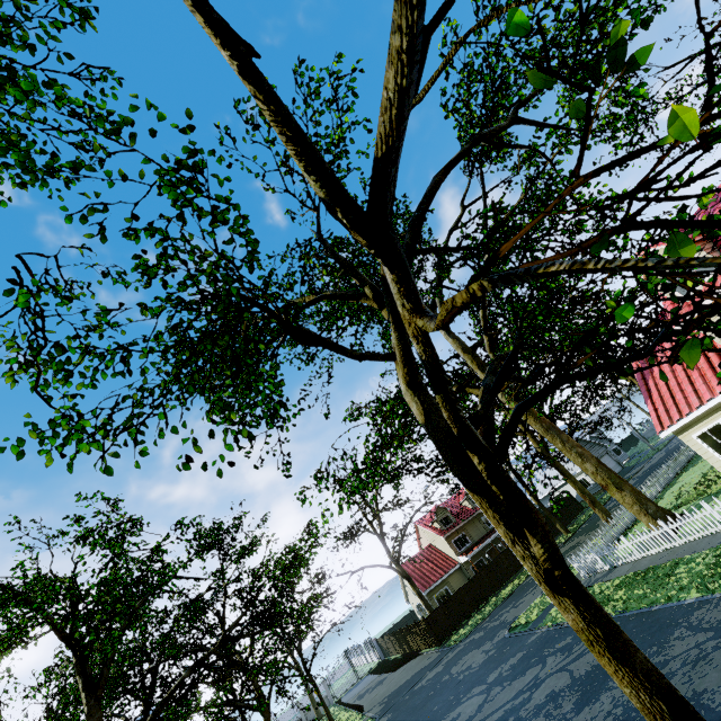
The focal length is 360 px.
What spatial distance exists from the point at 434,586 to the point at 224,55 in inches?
1757

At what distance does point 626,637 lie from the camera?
363 cm

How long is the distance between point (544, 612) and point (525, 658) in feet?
14.7

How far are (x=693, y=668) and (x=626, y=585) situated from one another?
24.7ft

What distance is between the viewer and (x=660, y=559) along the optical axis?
596 inches

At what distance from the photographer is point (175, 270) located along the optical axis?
14.0 ft

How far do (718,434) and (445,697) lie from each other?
1848cm

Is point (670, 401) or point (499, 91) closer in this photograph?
point (499, 91)

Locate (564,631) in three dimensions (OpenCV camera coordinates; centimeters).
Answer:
(894, 1184, 1576)

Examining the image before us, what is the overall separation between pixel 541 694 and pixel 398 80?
1789 cm

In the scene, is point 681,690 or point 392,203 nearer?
point 392,203

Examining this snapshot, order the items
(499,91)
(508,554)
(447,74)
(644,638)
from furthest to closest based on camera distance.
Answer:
(508,554) > (499,91) > (447,74) > (644,638)

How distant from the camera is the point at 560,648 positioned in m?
14.6

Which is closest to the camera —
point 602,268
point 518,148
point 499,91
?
point 602,268

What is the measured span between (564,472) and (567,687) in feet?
58.4

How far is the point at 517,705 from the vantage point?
508 inches

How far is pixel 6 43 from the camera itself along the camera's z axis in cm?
831

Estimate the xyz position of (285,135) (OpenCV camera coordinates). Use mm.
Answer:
(-331, -993, 1593)

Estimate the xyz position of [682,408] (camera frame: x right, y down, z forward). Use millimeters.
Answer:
(15097, 2247, 16922)

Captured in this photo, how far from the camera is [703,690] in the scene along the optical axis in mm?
7980

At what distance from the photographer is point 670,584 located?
12.8 metres

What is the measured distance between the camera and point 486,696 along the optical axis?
604 inches

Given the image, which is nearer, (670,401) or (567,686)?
(567,686)
